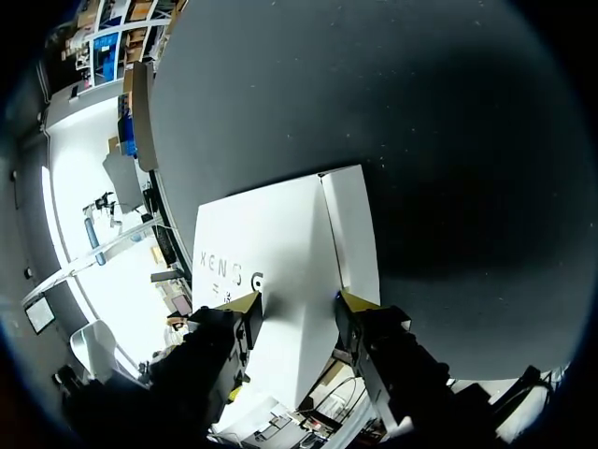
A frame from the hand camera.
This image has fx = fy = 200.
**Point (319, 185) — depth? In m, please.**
0.098 m

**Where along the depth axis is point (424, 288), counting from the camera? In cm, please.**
11.1 cm

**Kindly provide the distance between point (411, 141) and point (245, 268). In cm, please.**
13.4 cm

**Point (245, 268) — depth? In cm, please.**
13.5 cm

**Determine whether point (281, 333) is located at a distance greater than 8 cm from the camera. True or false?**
true

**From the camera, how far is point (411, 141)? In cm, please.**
8.7 cm

